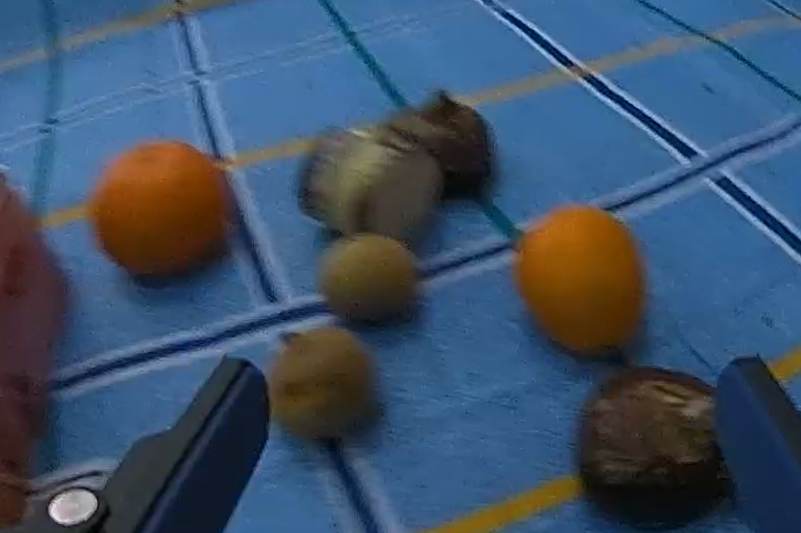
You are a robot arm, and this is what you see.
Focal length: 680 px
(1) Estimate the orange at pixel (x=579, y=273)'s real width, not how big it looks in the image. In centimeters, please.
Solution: 3.3 cm
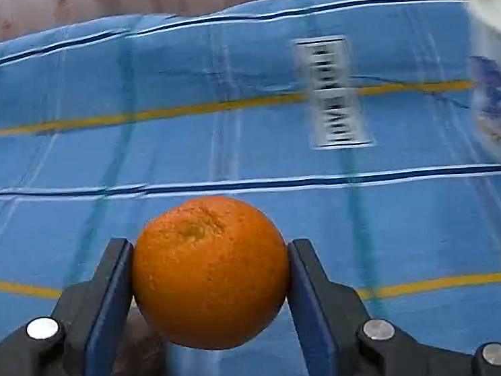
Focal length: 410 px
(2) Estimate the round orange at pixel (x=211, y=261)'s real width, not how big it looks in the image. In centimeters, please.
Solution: 4.3 cm
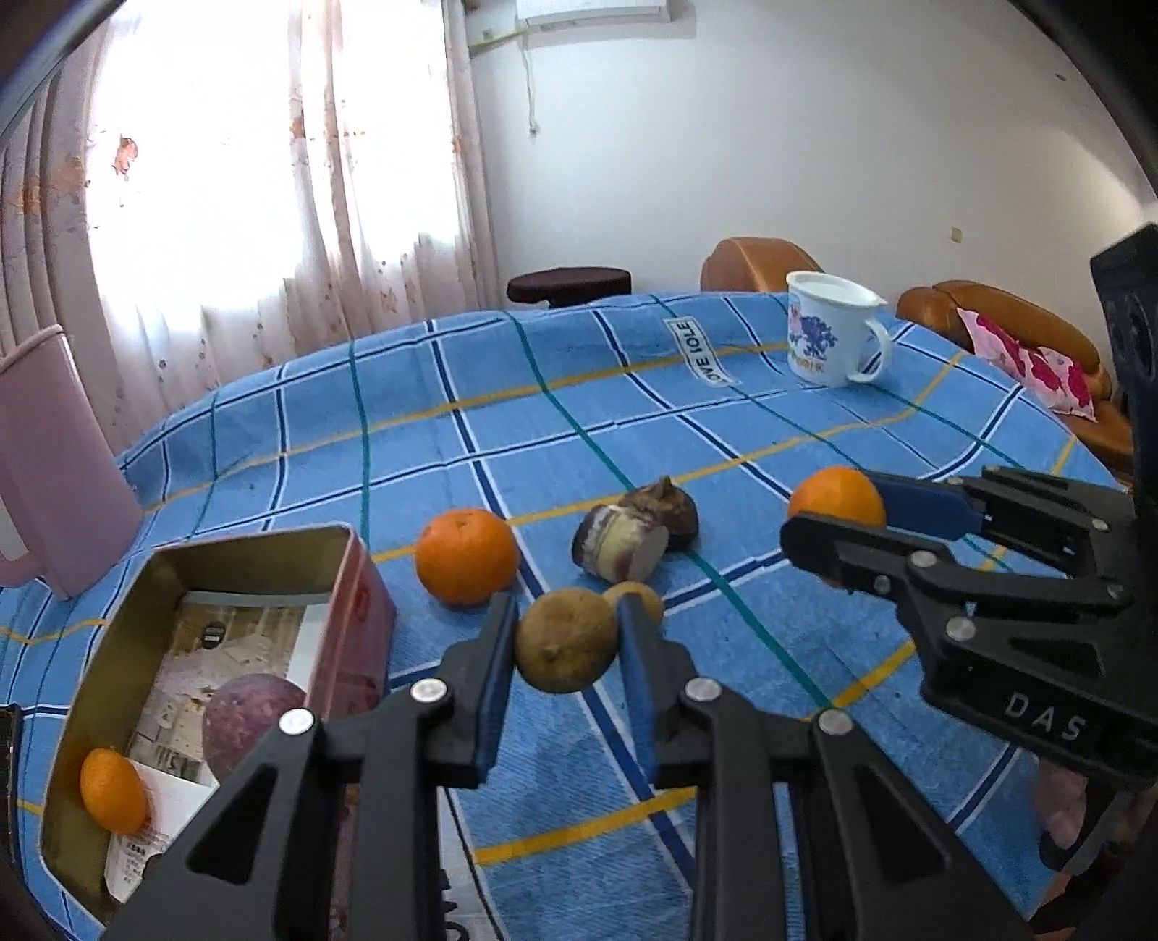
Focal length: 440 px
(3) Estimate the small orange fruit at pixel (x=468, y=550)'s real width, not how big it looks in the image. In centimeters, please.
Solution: 4.7 cm
